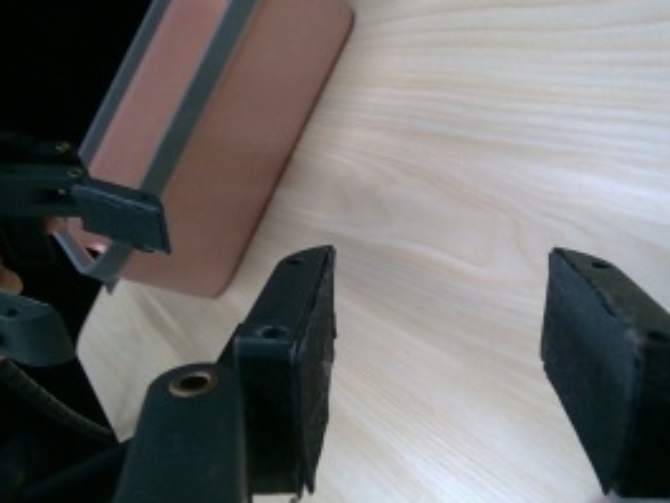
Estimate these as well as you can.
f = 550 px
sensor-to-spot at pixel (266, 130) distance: 38.6 cm
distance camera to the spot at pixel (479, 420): 21.7 cm
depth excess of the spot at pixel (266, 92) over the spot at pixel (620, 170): 17.1 cm
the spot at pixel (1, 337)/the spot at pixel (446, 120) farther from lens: the spot at pixel (446, 120)
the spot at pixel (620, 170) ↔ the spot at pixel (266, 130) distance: 24.5 cm
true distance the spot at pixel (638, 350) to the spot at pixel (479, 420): 17.0 cm
